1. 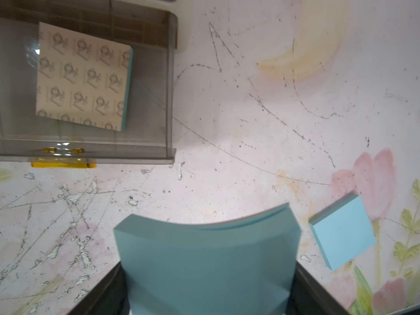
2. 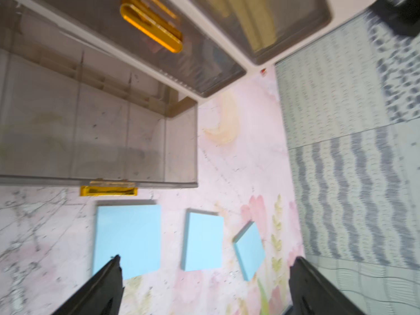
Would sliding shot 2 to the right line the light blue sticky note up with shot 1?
Yes
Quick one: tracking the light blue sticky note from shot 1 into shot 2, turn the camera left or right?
Left
